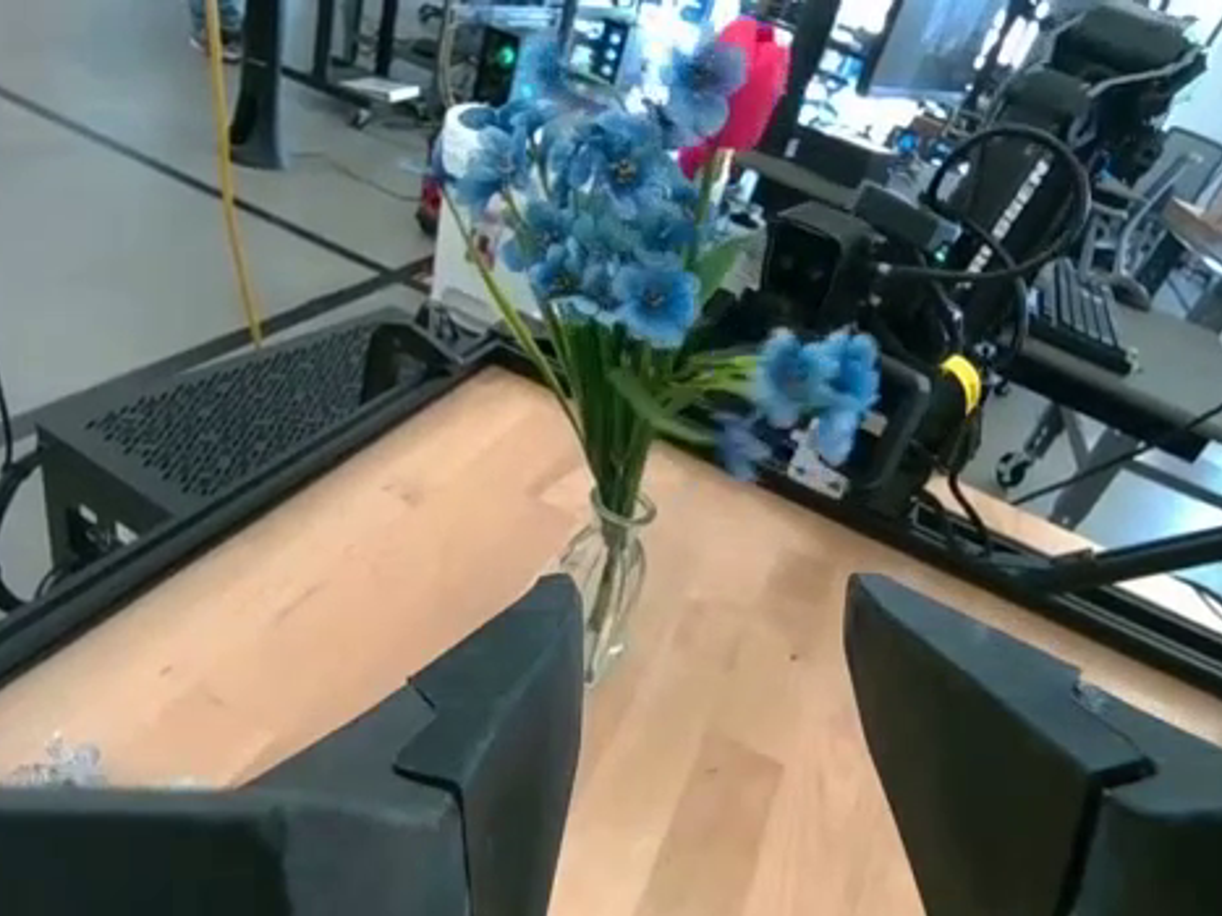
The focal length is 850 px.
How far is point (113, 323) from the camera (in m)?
2.250
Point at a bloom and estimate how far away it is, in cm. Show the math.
Location: (658, 289)
Endpoints: (655, 265), (655, 346)
Apparent size = 346 - 265 = 81 px
Real size ≈ 3.3 cm
Depth = focal length * real size / apparent size = 850 * 3.3 / 81 = 34.6 cm
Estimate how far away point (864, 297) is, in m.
0.455
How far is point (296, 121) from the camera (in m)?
4.066
